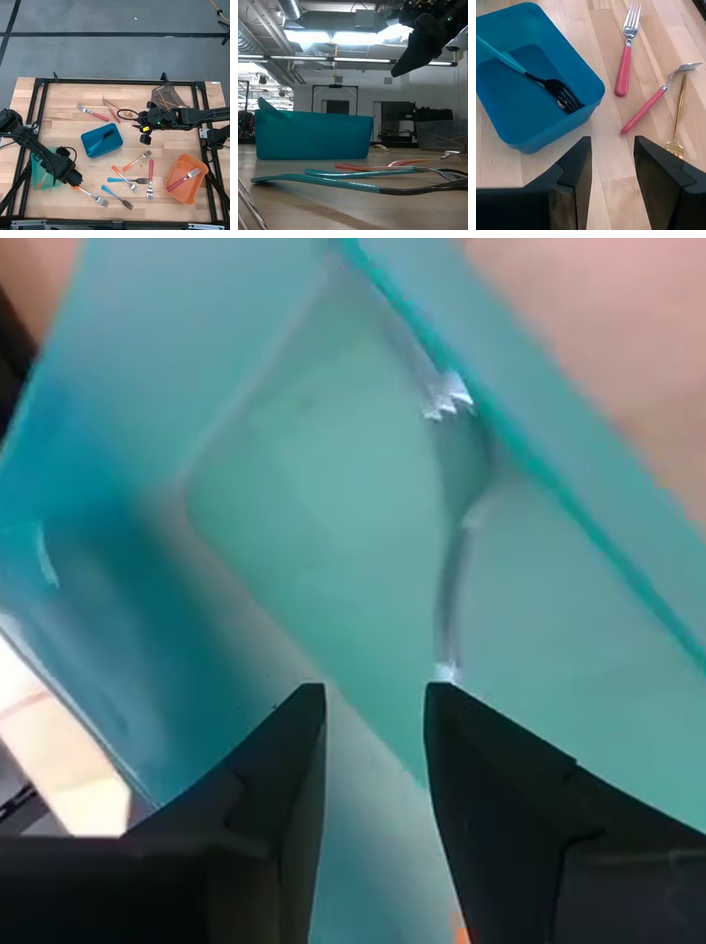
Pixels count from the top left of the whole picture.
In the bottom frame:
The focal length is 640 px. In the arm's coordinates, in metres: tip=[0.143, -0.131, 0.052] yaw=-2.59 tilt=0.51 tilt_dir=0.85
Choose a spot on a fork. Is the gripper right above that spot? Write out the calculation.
Fork: at (452, 454)
Where the gripper would land: (477, 563)
Error right in the image ≈ -0.009 m
Error up in the image ≈ 0.027 m
Image right, in the arm's axes = (cos(yaw), sin(yaw)) = (cos(-2.59), sin(-2.59)) = (-0.852, -0.524)
Image up, in the arm's axes = (-sin(yaw), cos(yaw)) = (0.524, -0.852)
Move = error right × image right + error up × image up = -0.009 × (-0.852, -0.524) + 0.027 × (0.524, -0.852) = (0.022, -0.018) m
New position = tip + move = (0.143, -0.131) + (0.022, -0.018) = (0.165, -0.149) m
Length of the move = √(0.022² + (-0.018)²) = 0.028 m
Lined up (within 0.02 m)? 0.028 ≥ 0.02, so no
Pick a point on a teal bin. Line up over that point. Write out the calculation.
Teal bin: at (267, 493)
Where the gripper would land: (477, 563)
Error right in the image ≈ -0.060 m
Error up in the image ≈ 0.009 m
Image right, in the arm's axes = (cos(yaw), sin(yaw)) = (cos(-2.59), sin(-2.59)) = (-0.852, -0.524)
Image up, in the arm's axes = (-sin(yaw), cos(yaw)) = (0.524, -0.852)
Move = error right × image right + error up × image up = -0.060 × (-0.852, -0.524) + 0.009 × (0.524, -0.852) = (0.056, 0.024) m
New position = tip + move = (0.143, -0.131) + (0.056, 0.024) = (0.199, -0.107) m
Length of the move = √(0.056² + 0.024²) = 0.061 m
Lined up before moving (within 0.02 m)? 0.061 ≥ 0.02, so no
